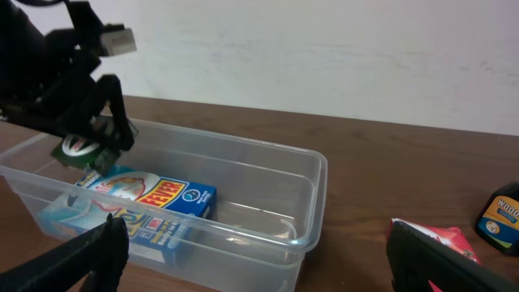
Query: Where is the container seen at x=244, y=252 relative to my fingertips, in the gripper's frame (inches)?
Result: left by 0.4, down by 3.4 and forward by 3.0
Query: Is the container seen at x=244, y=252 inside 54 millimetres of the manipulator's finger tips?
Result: no
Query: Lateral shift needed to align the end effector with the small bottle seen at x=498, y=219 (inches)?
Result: right by 10.6
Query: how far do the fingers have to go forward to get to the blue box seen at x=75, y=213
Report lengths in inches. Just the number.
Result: 5.5
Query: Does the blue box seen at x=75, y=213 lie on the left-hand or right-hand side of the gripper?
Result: left
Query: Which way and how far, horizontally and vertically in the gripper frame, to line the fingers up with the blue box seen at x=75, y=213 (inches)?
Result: left by 7.3 and down by 4.1
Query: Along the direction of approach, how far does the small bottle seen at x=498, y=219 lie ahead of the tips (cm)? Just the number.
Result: 16.2
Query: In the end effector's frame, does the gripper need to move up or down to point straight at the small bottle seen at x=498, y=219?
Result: down
